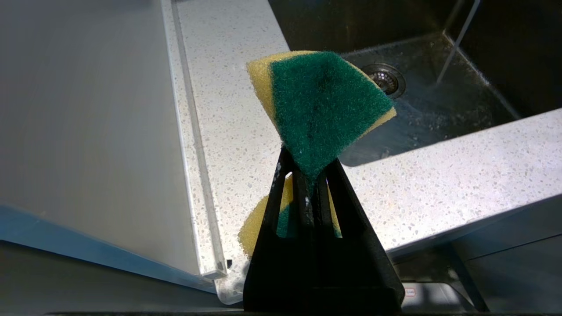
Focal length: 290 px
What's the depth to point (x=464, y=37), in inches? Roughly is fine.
It's 28 inches away.
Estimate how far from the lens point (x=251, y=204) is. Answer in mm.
The depth is 323 millimeters.
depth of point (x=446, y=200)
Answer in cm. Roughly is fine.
31 centimeters from the camera.
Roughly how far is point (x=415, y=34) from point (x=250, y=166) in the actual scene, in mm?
Around 648 millimeters.
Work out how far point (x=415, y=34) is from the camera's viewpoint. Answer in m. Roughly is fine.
Estimated at 0.74 meters.
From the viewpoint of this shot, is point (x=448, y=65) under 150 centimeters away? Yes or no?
yes
